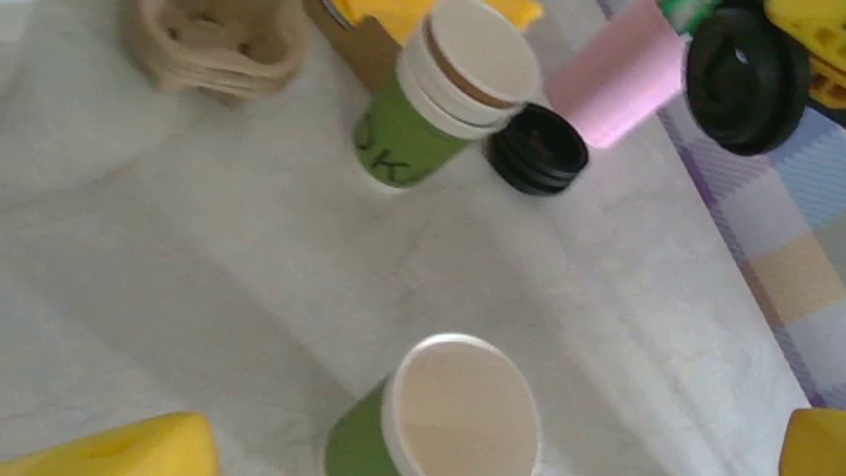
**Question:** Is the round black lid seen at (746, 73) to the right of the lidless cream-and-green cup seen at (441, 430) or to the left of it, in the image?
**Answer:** Right

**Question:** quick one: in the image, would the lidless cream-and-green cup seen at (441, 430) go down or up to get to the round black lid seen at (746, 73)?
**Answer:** Up

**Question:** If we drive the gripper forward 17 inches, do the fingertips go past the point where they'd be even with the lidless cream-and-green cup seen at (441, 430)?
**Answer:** Yes

